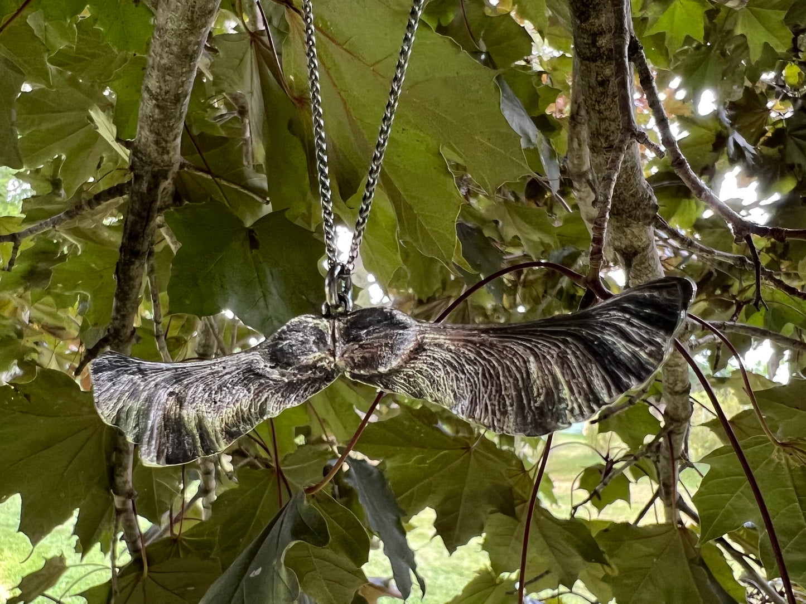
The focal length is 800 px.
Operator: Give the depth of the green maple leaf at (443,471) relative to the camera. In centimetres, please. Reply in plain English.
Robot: The depth of the green maple leaf at (443,471) is 20.7 centimetres.
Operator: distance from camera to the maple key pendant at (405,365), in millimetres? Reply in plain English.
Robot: The maple key pendant at (405,365) is at a depth of 117 millimetres.
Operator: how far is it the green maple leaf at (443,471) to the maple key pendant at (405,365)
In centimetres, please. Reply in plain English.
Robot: The 3D distance between the green maple leaf at (443,471) and the maple key pendant at (405,365) comes to 9.7 centimetres.
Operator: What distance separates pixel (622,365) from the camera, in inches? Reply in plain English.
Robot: The distance between the lens and pixel (622,365) is 4.2 inches.
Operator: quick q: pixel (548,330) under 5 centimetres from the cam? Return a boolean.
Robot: false
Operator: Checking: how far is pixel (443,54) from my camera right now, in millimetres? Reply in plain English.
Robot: Pixel (443,54) sits 143 millimetres from the camera.
